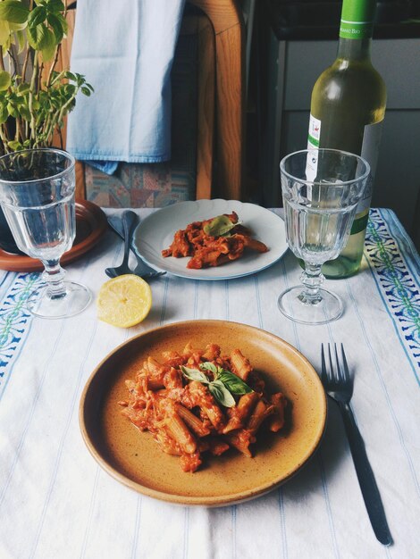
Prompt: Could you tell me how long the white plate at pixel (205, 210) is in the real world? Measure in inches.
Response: Around 7 inches.

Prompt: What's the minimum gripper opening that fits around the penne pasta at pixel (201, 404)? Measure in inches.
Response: Around 5 inches.

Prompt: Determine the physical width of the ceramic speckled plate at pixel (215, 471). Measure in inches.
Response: Around 8 inches.

